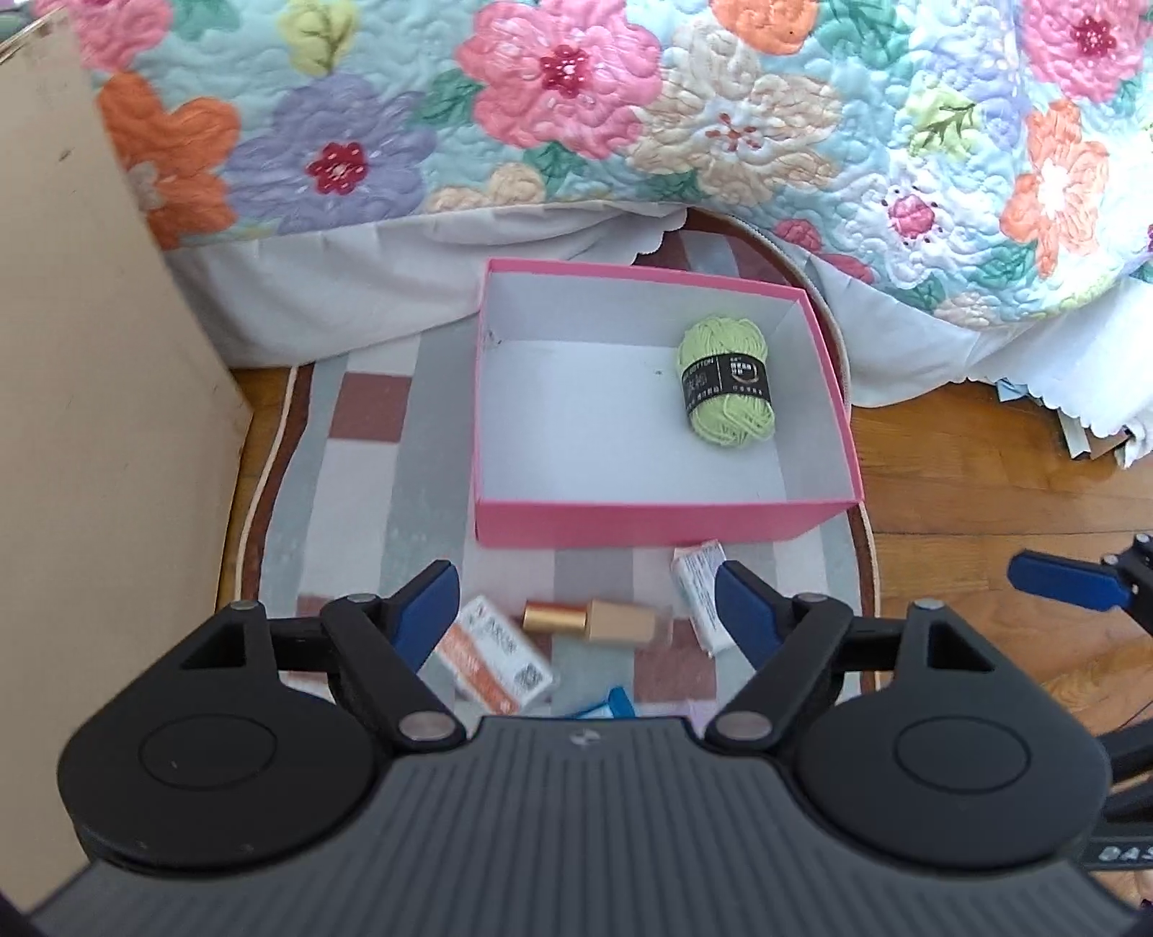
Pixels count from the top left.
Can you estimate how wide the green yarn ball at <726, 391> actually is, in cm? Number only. 7.5
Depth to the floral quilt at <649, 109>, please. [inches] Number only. 12.9
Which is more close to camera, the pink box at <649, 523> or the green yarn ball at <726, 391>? pink box
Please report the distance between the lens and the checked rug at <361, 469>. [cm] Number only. 41.8
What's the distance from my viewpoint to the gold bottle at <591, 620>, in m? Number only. 0.364
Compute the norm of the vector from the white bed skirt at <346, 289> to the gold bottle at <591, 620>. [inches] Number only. 13.1
